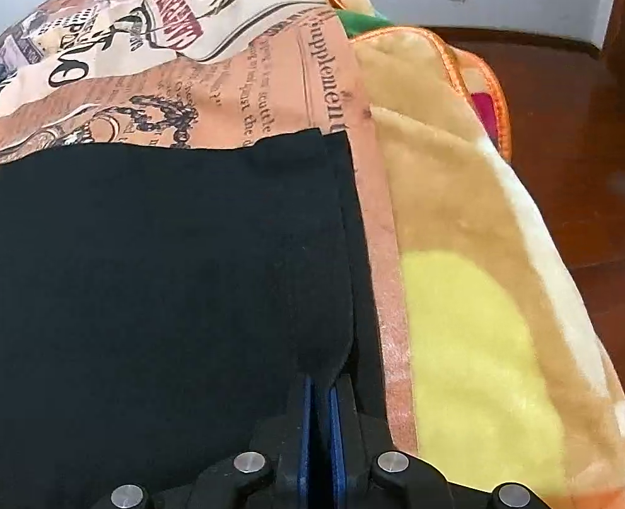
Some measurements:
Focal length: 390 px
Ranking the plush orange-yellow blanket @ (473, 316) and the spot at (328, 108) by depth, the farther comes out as the spot at (328, 108).
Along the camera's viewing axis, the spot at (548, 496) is 9.7 cm out.
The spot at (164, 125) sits 22.5 cm from the camera.
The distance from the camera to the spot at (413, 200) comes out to 17.0 cm.
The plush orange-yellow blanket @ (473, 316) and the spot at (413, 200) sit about 5.9 cm from each other.
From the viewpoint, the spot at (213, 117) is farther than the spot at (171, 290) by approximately 8.7 cm.
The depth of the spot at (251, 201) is 17.0 cm.
